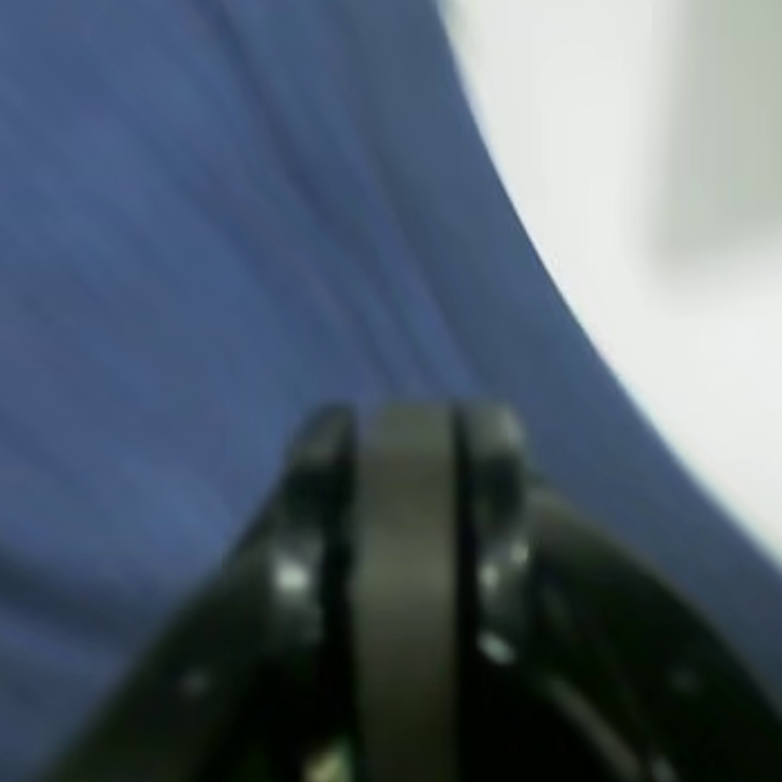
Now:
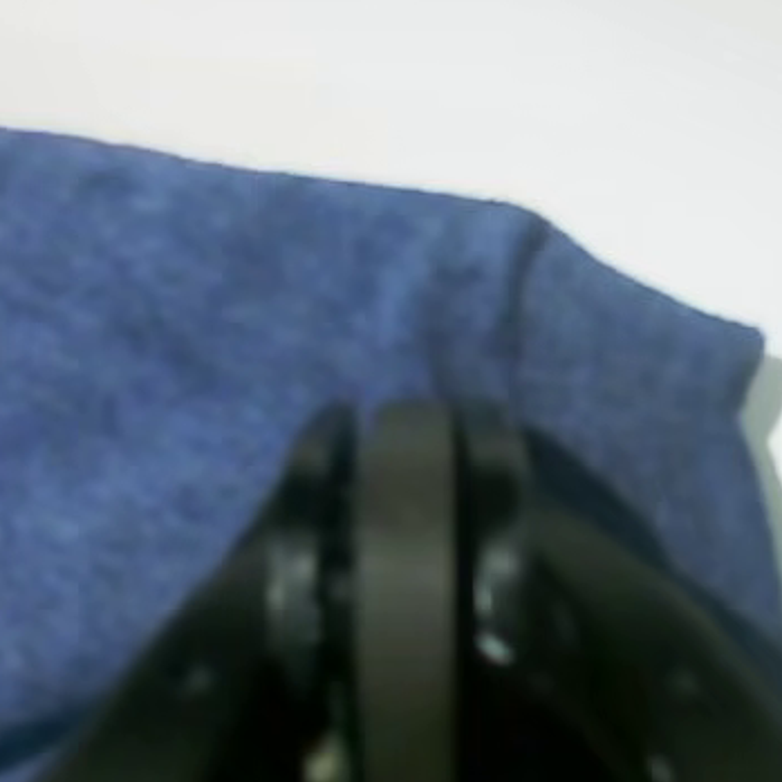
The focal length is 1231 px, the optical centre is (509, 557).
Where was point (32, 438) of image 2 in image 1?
out of view
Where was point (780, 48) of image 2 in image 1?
out of view
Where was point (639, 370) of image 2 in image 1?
out of view
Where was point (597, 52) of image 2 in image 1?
out of view
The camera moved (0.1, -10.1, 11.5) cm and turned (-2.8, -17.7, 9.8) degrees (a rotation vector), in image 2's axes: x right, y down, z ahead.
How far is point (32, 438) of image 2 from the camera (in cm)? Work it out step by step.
Same point in image 1: out of view, so can't triangulate
Depth ≈ 13.4 cm
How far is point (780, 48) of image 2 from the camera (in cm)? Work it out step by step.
Same point in image 1: out of view, so can't triangulate
Depth ≈ 12.2 cm
